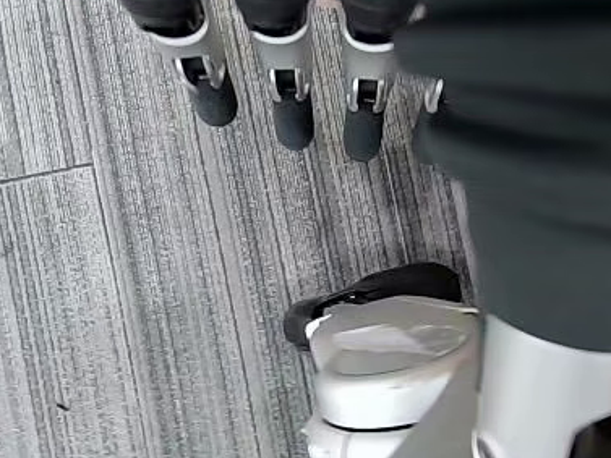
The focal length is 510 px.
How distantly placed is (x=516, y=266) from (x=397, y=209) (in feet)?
1.607

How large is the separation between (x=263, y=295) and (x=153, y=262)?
12.5 centimetres

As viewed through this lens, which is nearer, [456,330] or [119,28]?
[456,330]

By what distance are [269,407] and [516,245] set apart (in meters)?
0.502

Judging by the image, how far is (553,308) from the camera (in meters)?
0.063

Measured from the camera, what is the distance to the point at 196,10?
13.0cm

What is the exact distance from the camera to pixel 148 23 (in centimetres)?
13.0

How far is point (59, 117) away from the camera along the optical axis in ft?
1.926

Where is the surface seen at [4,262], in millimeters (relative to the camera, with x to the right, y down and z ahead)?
(-326, 39, 566)

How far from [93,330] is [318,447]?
41.0 cm

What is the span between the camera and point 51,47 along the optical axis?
1.965 feet

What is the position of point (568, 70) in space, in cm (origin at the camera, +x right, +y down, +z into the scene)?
(2.5, -1.5, 5.0)

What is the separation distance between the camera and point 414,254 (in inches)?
21.21

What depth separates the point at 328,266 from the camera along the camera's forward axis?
543mm

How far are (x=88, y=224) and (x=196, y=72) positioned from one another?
442 millimetres

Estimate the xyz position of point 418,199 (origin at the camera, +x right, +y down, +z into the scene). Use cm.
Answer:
(12.3, -3.1, 54.7)

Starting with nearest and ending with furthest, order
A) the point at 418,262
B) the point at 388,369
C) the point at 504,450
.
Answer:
the point at 504,450 → the point at 388,369 → the point at 418,262

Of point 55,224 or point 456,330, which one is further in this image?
point 55,224

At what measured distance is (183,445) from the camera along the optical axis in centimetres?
52.3

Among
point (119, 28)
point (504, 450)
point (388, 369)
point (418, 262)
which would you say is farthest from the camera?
point (119, 28)

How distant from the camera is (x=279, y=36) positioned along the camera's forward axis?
15.9cm

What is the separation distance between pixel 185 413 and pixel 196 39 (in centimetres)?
46.2

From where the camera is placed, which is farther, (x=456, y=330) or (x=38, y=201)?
(x=38, y=201)
